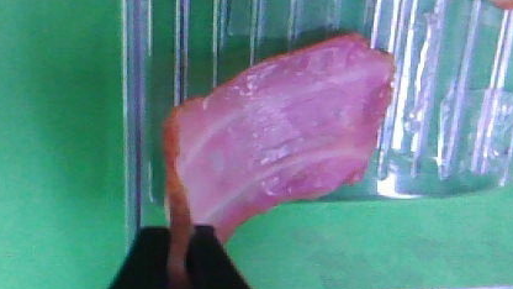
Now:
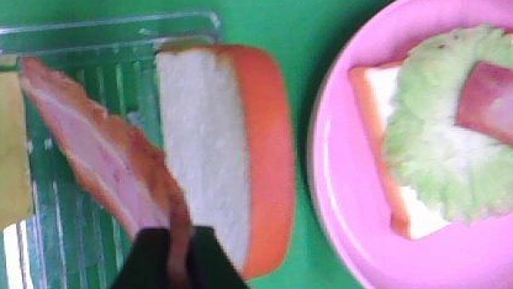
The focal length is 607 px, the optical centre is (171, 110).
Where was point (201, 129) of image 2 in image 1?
out of view
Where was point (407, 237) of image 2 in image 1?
out of view
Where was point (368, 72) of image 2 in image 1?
out of view
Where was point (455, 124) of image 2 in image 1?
out of view
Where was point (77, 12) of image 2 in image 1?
out of view
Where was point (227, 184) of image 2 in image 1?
out of view
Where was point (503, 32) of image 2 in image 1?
out of view
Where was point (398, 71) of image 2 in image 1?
out of view
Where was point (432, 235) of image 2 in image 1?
out of view
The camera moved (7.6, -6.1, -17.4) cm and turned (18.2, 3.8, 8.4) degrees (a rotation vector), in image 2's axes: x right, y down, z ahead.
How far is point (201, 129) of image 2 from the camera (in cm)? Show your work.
Same point in image 1: out of view, so can't triangulate
Estimated depth: about 27.2 cm
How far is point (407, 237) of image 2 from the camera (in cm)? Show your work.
Same point in image 1: out of view, so can't triangulate
Estimated depth: about 37.4 cm
